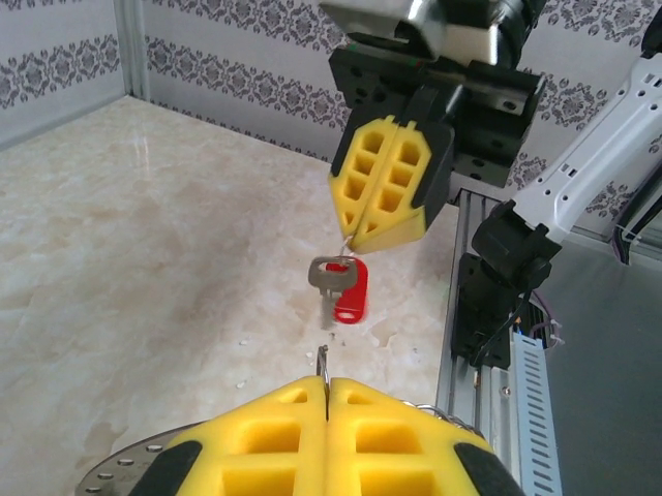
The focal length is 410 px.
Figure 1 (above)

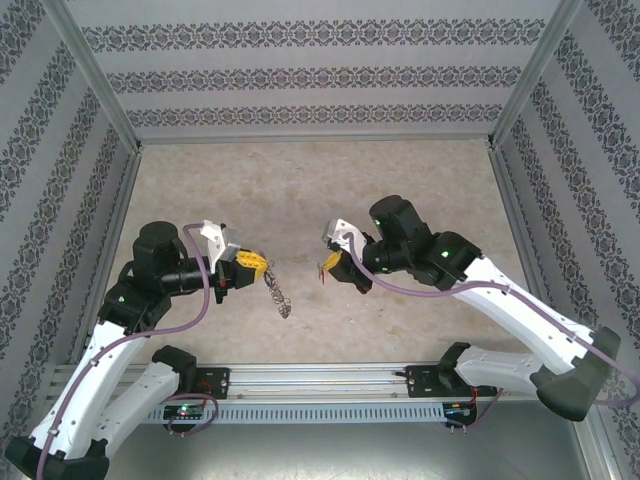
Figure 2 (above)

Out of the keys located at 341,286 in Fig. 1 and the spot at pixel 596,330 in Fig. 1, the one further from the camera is the spot at pixel 596,330 in Fig. 1.
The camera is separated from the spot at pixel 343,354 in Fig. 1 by 459 mm.
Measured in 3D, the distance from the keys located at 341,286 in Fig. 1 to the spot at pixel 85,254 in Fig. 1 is 421 mm.
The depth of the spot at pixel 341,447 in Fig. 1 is 63 mm.
